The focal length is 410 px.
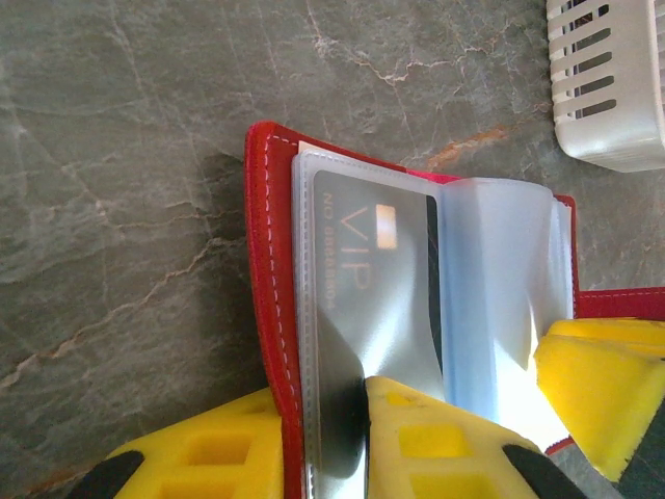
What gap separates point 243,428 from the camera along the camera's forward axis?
0.071 meters

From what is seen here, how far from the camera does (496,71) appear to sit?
160 millimetres

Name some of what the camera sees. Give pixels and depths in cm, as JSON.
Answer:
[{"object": "grey card", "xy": [364, 270], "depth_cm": 9.4}, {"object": "red holder", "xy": [268, 260], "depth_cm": 7.6}]

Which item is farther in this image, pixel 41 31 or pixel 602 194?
pixel 602 194

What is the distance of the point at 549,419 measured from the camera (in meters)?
0.137

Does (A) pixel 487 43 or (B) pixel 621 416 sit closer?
(B) pixel 621 416

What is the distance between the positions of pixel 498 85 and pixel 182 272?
0.466 feet

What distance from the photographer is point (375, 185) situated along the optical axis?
0.099 meters

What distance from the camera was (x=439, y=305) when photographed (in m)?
0.117

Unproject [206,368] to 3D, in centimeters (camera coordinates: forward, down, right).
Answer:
(8.5, 2.5, -2.5)

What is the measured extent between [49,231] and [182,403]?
0.041 m

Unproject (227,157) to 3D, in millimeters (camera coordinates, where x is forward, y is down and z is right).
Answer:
(91, -21, -22)

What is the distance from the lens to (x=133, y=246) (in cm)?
7.8

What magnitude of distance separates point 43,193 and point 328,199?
53 millimetres

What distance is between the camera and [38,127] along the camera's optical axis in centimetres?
7.1

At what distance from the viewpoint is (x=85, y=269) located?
0.073 metres

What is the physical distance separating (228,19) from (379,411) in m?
0.091

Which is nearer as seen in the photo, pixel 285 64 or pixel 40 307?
pixel 40 307
